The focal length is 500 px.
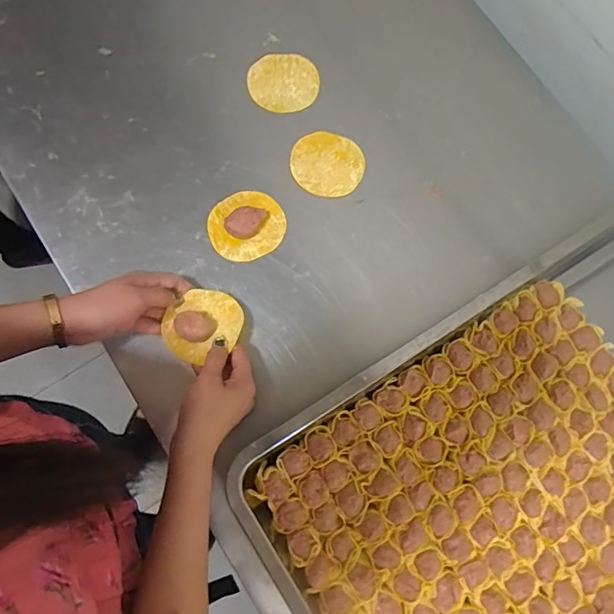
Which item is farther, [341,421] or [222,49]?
[222,49]

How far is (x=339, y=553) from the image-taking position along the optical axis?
0.467 meters

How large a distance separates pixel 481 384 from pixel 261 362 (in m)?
0.227

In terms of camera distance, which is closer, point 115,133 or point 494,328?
point 494,328

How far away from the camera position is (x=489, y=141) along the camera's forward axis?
616mm

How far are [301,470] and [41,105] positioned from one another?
19.91 inches

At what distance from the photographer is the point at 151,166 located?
1.903 feet

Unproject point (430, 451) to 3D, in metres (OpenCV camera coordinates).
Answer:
(0.120, 0.140, 0.490)

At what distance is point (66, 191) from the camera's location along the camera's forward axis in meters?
0.568

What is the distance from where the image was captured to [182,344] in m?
0.511

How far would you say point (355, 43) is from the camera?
2.023 ft

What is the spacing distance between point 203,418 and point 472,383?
0.874 ft

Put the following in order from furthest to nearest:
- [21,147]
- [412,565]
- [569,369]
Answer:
[21,147] > [569,369] > [412,565]

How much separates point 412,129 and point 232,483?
0.444 metres

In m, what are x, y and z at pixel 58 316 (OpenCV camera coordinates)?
(-0.213, 0.008, 0.433)

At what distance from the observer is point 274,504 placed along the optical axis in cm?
47.2

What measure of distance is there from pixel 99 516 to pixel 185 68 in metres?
0.493

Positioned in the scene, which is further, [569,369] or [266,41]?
[266,41]

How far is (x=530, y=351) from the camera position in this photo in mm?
515

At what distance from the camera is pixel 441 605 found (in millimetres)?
460

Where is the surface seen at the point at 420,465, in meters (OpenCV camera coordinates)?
(0.110, 0.153, 0.487)

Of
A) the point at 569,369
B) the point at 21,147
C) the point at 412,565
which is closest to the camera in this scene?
the point at 412,565

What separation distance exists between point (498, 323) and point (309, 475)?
245 mm
